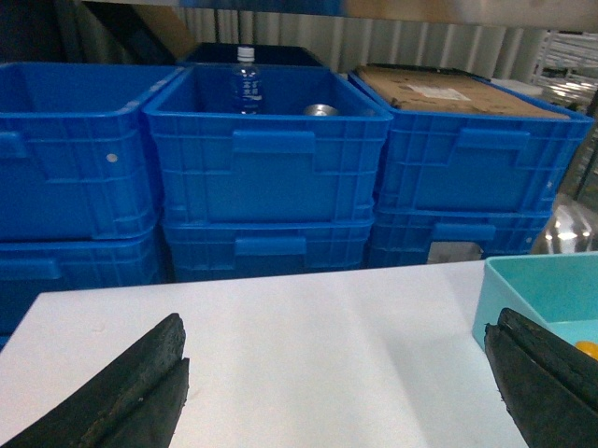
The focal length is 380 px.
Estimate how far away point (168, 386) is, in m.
0.089
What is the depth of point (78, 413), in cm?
6.5
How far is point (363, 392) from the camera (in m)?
0.375
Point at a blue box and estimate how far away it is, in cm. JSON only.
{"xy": [278, 165], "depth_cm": 50.4}
